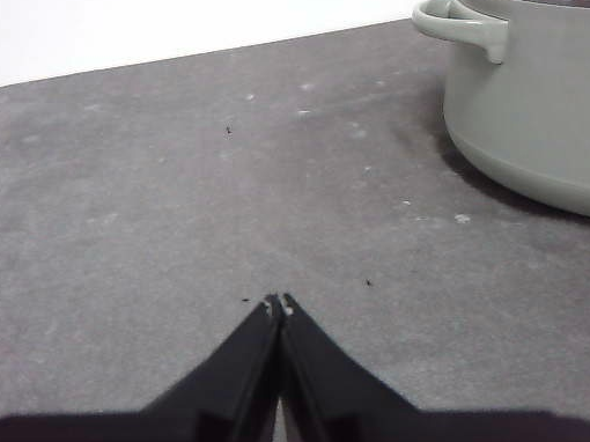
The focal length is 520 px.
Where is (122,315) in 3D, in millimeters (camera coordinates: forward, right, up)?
(308, -102, -55)

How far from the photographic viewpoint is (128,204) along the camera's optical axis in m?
0.410

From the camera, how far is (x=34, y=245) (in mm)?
377

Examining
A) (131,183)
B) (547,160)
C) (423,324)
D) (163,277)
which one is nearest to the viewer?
(423,324)

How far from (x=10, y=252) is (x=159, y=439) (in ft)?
1.213

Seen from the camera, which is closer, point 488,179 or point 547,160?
point 547,160

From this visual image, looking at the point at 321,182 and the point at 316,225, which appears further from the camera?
the point at 321,182

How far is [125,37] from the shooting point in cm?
69.8

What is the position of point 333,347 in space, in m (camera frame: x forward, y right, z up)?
(0.102, 0.007, -0.024)

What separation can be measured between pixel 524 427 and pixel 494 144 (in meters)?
0.305

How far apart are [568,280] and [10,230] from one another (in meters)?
0.381

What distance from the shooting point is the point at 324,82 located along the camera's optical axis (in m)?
0.586

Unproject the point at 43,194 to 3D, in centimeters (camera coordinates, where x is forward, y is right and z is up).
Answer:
(43.7, -21.2, 2.2)

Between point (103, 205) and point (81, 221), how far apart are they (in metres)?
0.023

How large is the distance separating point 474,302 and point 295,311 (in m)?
0.197

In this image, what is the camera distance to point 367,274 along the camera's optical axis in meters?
0.315

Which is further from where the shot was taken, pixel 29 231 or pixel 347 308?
pixel 29 231

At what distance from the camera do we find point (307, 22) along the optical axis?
739mm

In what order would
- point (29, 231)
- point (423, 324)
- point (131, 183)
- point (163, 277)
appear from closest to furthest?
point (423, 324)
point (163, 277)
point (29, 231)
point (131, 183)

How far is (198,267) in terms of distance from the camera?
33.7cm

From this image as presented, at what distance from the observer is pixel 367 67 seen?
0.611m

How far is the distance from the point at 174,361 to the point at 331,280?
10.1cm

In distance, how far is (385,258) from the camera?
326mm
